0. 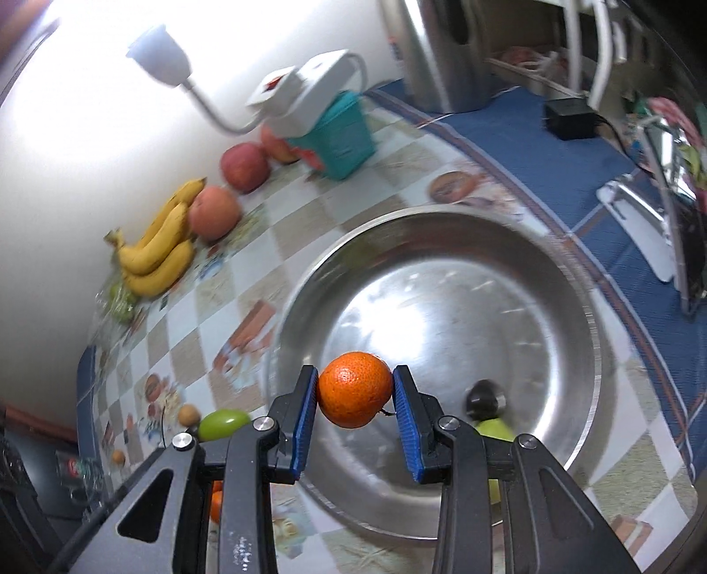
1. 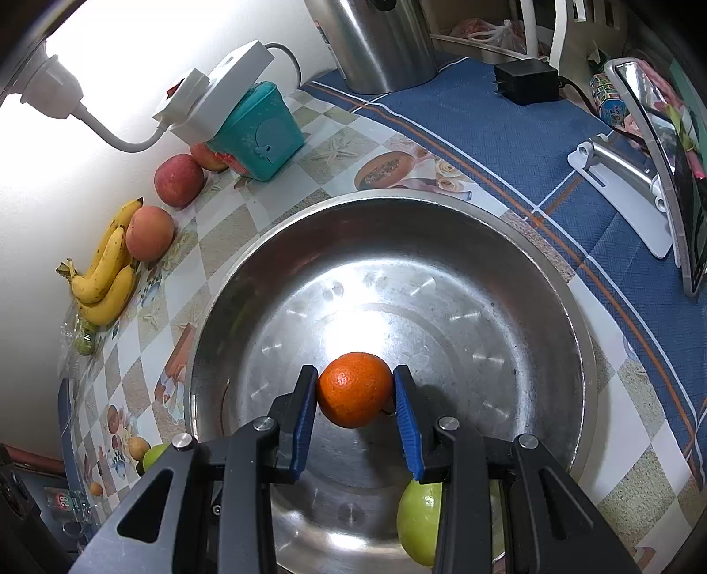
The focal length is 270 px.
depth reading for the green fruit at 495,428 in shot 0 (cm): 13.0
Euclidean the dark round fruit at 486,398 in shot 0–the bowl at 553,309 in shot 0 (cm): 8.0
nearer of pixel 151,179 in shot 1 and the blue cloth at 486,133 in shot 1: blue cloth at 486,133 in shot 1
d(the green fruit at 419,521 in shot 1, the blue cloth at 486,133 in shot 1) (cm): 27.6
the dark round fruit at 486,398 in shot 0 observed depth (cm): 14.4
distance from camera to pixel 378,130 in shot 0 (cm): 30.9
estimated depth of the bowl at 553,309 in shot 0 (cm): 15.2
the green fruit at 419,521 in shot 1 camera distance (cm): 8.7
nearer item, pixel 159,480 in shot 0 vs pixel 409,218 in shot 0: pixel 159,480 in shot 0
